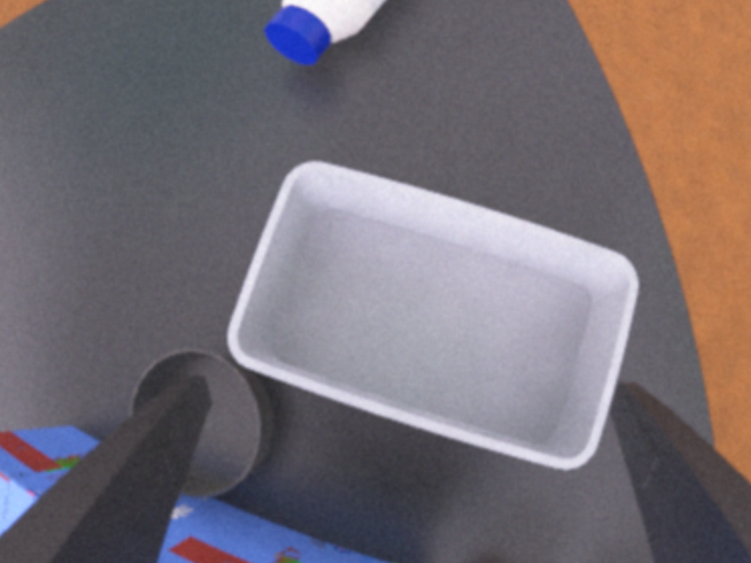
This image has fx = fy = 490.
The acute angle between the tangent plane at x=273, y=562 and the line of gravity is 0 degrees.
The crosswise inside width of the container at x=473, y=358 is 7.0 cm.
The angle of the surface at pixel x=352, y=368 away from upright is 90 degrees.
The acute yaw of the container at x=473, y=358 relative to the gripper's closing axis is 17 degrees.
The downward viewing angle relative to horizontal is 77 degrees.
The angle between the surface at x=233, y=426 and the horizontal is 0 degrees.
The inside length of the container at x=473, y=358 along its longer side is 12.4 cm.
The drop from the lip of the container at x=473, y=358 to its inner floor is 4.0 cm.
